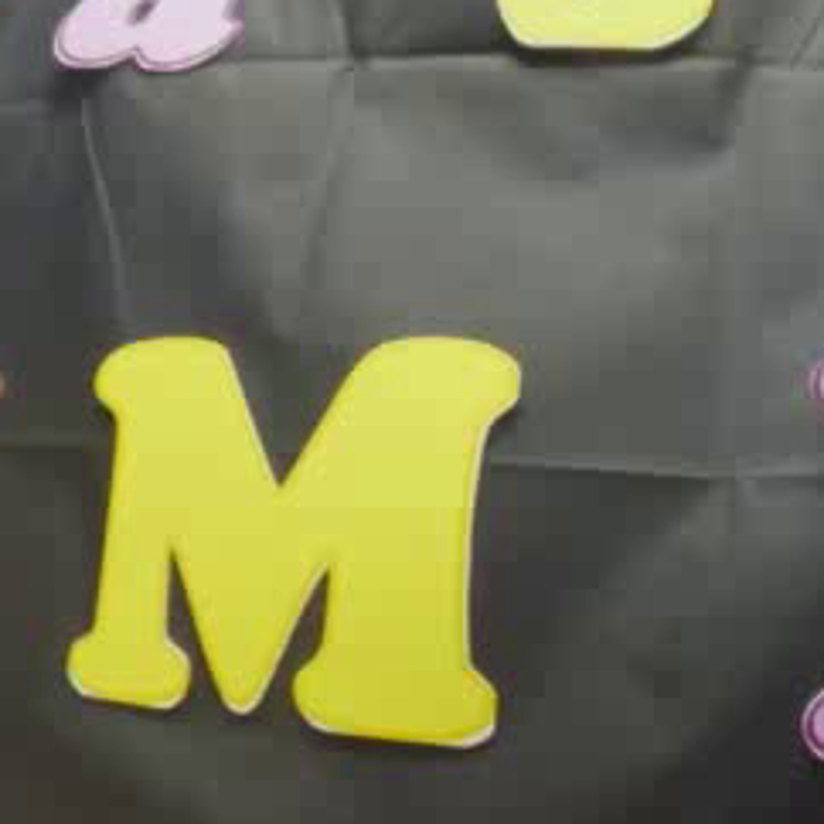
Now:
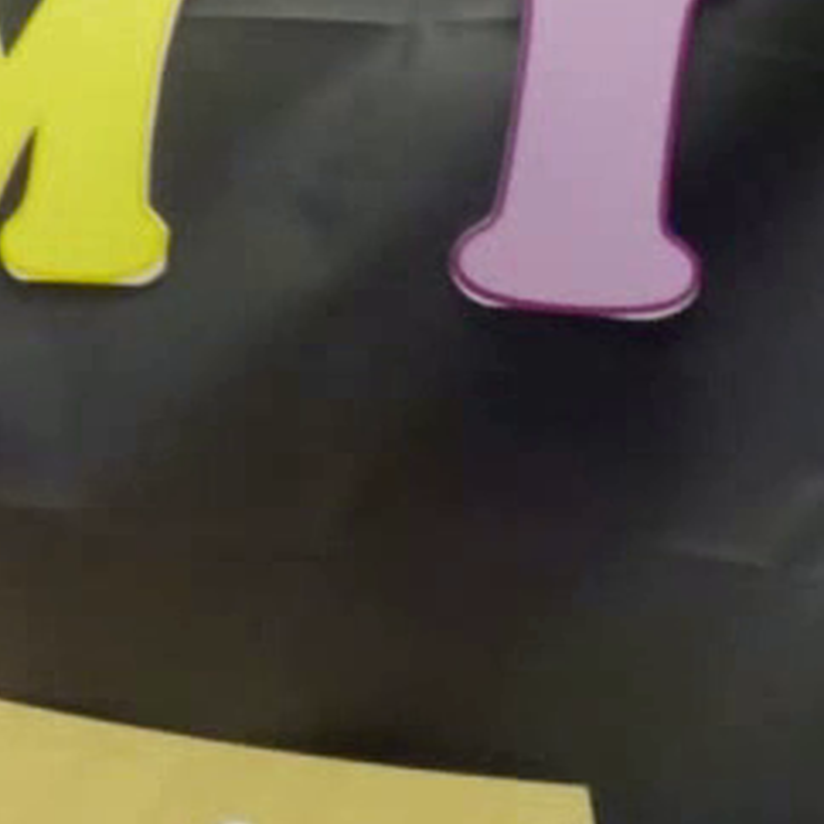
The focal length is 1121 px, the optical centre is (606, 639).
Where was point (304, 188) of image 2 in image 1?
[638, 652]
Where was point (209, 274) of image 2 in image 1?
[541, 738]
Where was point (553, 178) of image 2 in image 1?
out of view
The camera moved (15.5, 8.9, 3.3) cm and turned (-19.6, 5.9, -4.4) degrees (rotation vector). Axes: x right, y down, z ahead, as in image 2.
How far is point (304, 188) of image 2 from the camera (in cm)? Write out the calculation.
Same point in image 1: (638, 652)
Lens distortion: too large to triangulate
Depth by eye ≈ 71.5 cm
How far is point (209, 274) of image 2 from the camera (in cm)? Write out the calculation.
Same point in image 1: (541, 738)
Lens distortion: too large to triangulate
Depth by eye ≈ 73.2 cm
